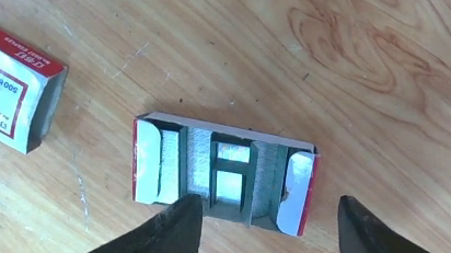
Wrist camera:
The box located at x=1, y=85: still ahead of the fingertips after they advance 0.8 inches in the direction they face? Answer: Yes.
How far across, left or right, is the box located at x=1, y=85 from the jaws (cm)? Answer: 10 centimeters to the left.
